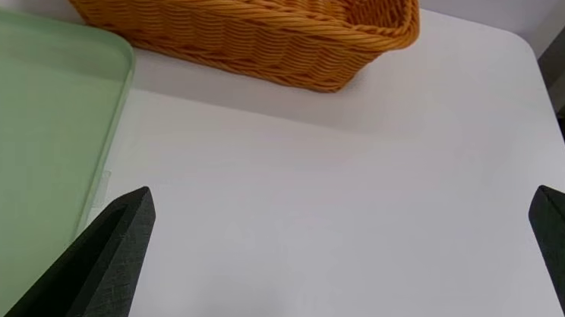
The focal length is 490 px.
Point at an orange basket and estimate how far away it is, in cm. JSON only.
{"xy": [282, 20], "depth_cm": 33.3}
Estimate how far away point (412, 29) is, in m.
0.359
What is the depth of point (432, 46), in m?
0.505
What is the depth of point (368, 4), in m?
0.441
